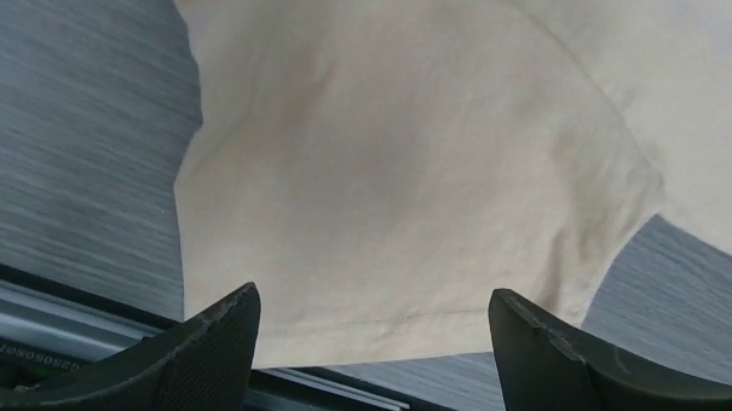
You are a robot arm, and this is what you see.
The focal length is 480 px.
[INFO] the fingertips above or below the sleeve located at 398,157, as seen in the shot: Below.
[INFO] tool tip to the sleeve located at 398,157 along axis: 6 centimetres.
